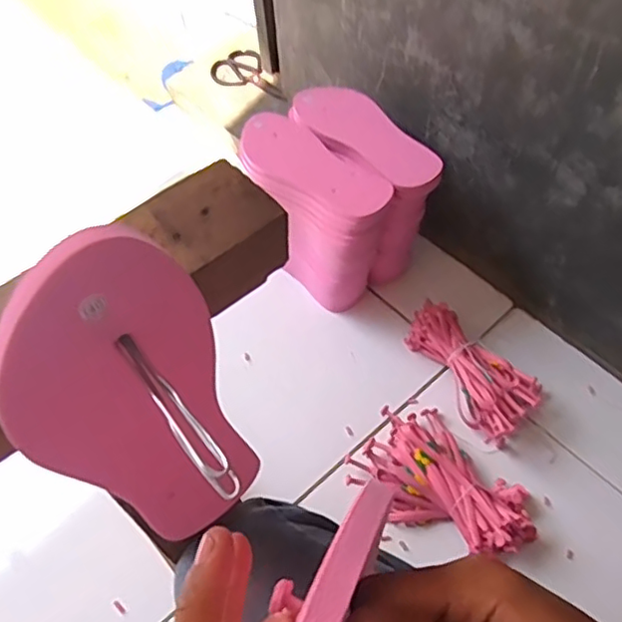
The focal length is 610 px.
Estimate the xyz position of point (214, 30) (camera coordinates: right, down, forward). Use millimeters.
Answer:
(-211, -615, 1339)

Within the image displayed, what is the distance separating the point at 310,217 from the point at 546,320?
0.376m

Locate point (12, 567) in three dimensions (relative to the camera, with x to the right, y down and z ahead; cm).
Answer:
(-39.0, 33.5, 79.8)

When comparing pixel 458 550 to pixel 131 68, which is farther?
pixel 131 68

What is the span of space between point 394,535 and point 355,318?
32.5 centimetres

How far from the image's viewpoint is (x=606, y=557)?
70.9cm

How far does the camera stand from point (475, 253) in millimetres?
921

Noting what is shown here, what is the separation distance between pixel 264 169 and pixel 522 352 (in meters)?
0.440

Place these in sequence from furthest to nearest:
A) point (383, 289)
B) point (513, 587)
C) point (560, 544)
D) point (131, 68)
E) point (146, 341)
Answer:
point (131, 68), point (383, 289), point (560, 544), point (146, 341), point (513, 587)

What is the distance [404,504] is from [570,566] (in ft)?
0.662

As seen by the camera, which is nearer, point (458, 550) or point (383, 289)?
point (458, 550)

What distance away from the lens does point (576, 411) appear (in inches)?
31.93

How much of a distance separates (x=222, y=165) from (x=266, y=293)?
0.604m

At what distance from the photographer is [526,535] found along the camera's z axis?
0.700m

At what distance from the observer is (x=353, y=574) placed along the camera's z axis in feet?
0.608

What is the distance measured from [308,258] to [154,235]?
0.605 metres

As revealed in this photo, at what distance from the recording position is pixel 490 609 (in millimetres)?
212

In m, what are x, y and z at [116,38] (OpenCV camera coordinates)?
(-0.527, -0.737, 1.651)

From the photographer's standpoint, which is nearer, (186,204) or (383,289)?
(186,204)

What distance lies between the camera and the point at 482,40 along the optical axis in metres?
0.700

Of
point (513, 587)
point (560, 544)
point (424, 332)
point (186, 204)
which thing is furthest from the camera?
point (424, 332)

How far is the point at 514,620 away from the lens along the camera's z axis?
0.686 ft

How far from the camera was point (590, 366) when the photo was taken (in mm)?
842
